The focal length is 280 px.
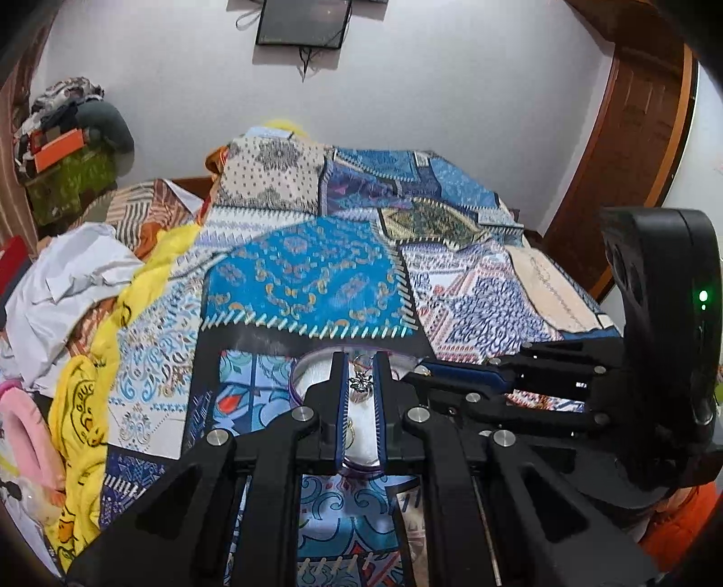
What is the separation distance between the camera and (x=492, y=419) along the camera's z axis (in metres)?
0.095

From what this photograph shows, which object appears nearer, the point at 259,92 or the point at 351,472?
the point at 351,472

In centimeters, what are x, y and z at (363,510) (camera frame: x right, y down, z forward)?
(0.1, 14.5, 14.2)

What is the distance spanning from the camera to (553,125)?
134.9 cm

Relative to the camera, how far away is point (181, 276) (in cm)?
32.7

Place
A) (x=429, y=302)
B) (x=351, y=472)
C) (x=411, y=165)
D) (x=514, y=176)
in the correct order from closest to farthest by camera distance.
(x=351, y=472) < (x=429, y=302) < (x=411, y=165) < (x=514, y=176)

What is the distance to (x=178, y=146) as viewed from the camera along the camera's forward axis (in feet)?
3.564

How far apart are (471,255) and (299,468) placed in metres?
0.364

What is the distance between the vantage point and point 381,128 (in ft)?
4.283

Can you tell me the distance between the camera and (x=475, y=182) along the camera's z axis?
2.466 feet

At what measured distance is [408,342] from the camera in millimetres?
270

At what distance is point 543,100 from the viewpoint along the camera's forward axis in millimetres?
1213

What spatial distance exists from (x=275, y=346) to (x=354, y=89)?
54.75 inches

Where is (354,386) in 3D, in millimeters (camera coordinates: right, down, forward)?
(-6, 70, 197)

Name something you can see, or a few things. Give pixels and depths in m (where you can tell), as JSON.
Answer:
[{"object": "tray", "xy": [312, 375], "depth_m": 0.204}, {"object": "wooden door", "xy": [632, 135]}, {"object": "small silver earring", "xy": [360, 388], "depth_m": 0.197}]

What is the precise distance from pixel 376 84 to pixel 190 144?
1017 millimetres

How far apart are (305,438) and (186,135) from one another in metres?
1.593

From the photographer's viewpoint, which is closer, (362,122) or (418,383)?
(418,383)
